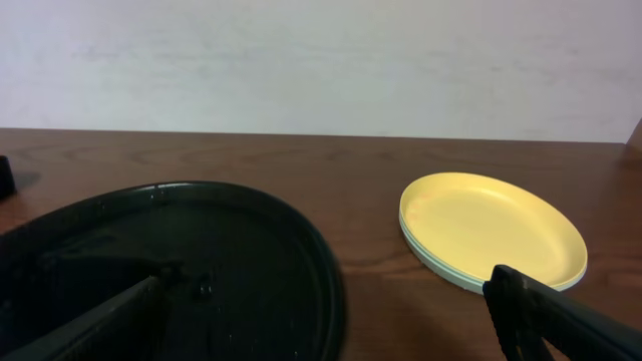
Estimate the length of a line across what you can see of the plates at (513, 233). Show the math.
Actual span ≈ 18.2 cm
Opposite edges: (403, 233), (579, 233)
Apparent span = 579 - 403 = 176 px
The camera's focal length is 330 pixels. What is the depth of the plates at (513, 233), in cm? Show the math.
Distance = focal length · actual span / apparent span = 330 · 18.2 / 176 = 34.1 cm
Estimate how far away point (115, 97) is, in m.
0.595
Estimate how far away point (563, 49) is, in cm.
52.3
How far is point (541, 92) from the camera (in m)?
0.558
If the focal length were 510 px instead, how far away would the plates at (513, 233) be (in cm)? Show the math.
Distance = focal length · actual span / apparent span = 510 · 18.2 / 176 = 52.7 cm
